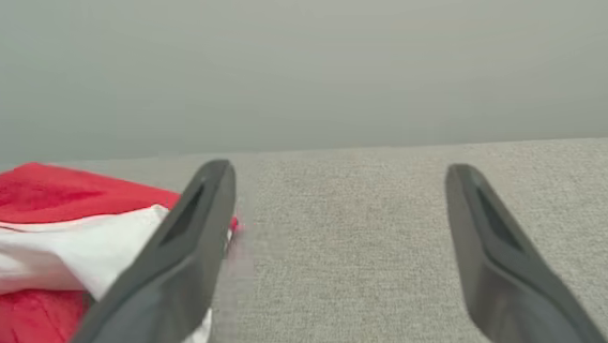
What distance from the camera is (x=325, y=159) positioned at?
1.371ft

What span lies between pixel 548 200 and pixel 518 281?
0.909 ft

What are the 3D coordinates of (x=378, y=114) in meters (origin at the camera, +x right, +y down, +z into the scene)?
(0.087, -0.066, 0.601)

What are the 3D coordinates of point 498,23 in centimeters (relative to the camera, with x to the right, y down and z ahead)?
(19.8, -15.0, 51.7)

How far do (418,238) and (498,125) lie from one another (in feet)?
1.061

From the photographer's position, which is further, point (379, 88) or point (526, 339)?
point (379, 88)

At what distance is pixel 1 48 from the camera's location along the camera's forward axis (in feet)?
2.157

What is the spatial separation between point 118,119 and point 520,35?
1.620ft

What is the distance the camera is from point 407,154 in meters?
0.411

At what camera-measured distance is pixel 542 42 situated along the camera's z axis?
0.518m

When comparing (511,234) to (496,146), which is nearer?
(511,234)

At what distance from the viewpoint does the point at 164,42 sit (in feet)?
1.992

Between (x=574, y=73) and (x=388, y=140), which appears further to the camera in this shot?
(x=388, y=140)

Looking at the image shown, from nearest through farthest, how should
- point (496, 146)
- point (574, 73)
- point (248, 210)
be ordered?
point (248, 210), point (496, 146), point (574, 73)

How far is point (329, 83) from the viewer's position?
1.943 feet

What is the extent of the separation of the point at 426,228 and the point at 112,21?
1.524 feet

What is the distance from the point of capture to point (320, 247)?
30.7cm

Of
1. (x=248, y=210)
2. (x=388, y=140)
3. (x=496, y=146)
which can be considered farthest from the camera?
(x=388, y=140)

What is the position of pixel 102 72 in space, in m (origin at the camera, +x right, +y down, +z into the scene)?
(-0.249, -0.122, 0.647)

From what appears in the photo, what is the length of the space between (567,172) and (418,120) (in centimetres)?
25.0

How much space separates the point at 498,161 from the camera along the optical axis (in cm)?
38.3

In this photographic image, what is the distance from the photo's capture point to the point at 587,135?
0.562m

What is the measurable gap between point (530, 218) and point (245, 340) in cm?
18.1
